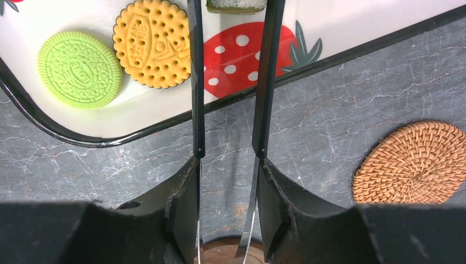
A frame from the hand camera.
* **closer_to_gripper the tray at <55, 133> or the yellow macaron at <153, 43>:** The yellow macaron.
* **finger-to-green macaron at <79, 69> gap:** 10 cm.
